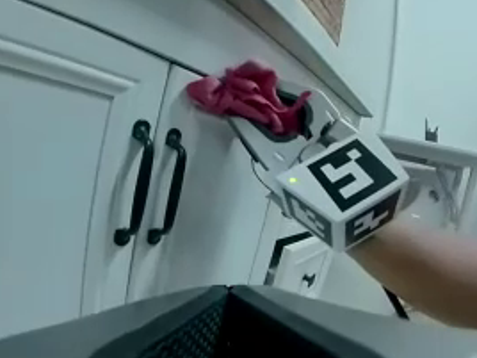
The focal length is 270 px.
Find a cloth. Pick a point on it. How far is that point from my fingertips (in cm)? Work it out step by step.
Where the fingertips would meet: pixel (238, 271), depth ≈ 11.0 cm
Cloth: pixel (244, 93), depth ≈ 27.2 cm
Ahead = object depth − fingertip depth = 27.2 − 11.0 = 16.2 cm
Right of the fingertips ≈ 1.7 cm
Down from the fingertips ≈ -10.9 cm
Distance = √(ahead² + right² + down²) = √(16.2² + 1.7² + (-10.9)²) = 19.6 cm
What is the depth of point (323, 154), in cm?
21.6
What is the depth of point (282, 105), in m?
0.281
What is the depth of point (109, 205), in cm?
23.4
